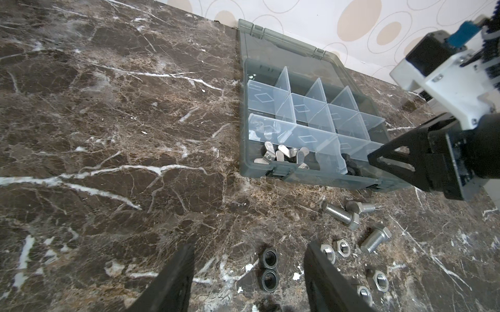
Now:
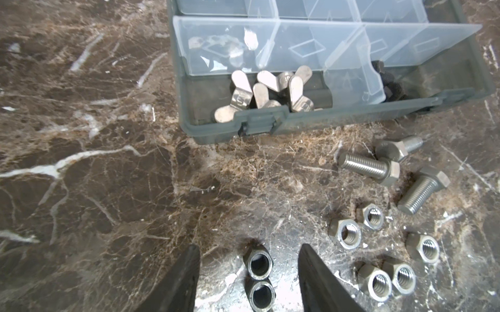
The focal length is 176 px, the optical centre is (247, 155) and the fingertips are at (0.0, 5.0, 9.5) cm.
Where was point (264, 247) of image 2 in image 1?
[273, 249]
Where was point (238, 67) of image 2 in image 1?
[269, 140]
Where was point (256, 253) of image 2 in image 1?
[269, 250]
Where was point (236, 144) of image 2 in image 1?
[261, 182]
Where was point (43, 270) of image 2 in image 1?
[139, 227]
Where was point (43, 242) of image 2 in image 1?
[143, 211]
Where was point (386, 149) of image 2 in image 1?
[352, 206]
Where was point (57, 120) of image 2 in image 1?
[167, 144]
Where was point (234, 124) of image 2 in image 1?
[269, 166]
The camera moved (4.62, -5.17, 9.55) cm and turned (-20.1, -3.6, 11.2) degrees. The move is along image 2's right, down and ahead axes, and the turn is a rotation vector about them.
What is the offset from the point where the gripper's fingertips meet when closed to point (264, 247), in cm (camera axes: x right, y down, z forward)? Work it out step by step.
In image 1: (273, 249)
Lens distortion: small
Corrected for the turn = (273, 249) rotated by (20.1, 3.6, -11.2) degrees = (292, 174)
Parallax in y = 174 − 247 = -73 px
Pixels from centre = 174 − 155 = 19 px
Depth = (focal length × move down − pixels from centre × move ahead) ÷ parallax = (176 × (-5.17) − 19 × 9.55) ÷ (-73) = (-909.92 − 181.45) ÷ (-73) = -1091.37 ÷ (-73) = 15.0 cm
Right of the camera ≈ 1.4 cm
Down from the camera ≈ 7.4 cm
From the fingertips = (right, down, depth) − fingertips = (1.4, 7.4, 15.0) − (0.0, 5.0, 9.5) = (1.4, 2.4, 5.5) cm
Is that point where the fingertips would close? no
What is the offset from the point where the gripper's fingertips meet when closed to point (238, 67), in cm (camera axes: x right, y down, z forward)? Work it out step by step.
In image 1: (269, 140)
Lens distortion: small
Corrected for the turn = (269, 140) rotated by (20.1, 3.6, -11.2) degrees = (273, 67)
Parallax in x = 273 − 238 = 35 px
Pixels from centre = 273 − 247 = 26 px
Depth = (focal length × move right − pixels from centre × move ahead) ÷ parallax = (176 × 4.62 − 26 × 9.55) ÷ 35 = (813.12 − 248.3) ÷ 35 = 564.82 ÷ 35 = 16.1 cm
Right of the camera ≈ -0.8 cm
Down from the camera ≈ -7.5 cm
From the fingertips = (right, down, depth) − fingertips = (-0.8, -7.5, 16.1) − (0.0, 5.0, 9.5) = (-0.8, -12.5, 6.6) cm
Is that point where the fingertips would close? no
